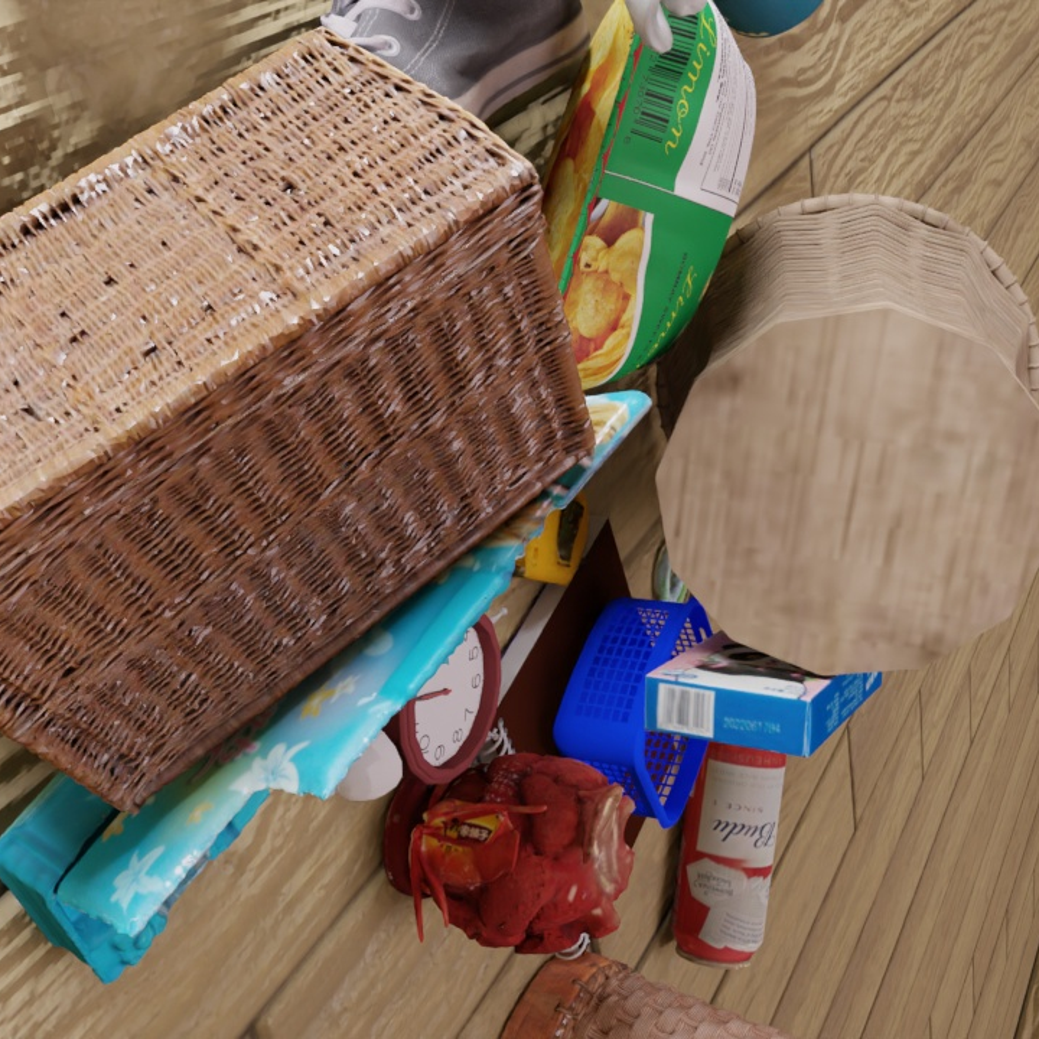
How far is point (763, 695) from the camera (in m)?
0.700
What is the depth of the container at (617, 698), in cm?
74.5
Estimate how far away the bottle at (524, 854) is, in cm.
62.0
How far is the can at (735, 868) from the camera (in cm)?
94.5
